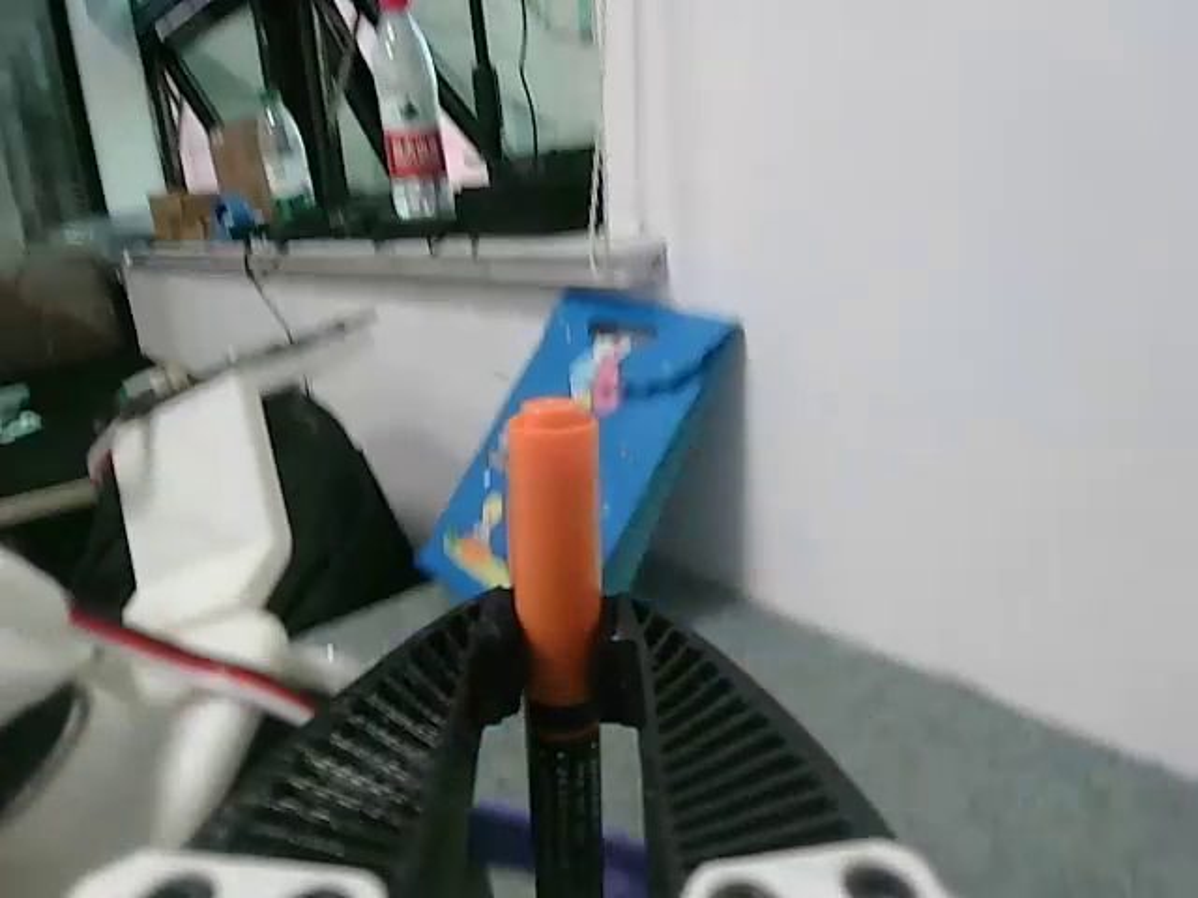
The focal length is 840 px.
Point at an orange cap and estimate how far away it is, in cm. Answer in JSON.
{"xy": [551, 431], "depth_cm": 11.5}
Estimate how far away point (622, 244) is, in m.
0.644
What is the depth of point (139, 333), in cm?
216.4
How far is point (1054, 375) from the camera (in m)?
0.430
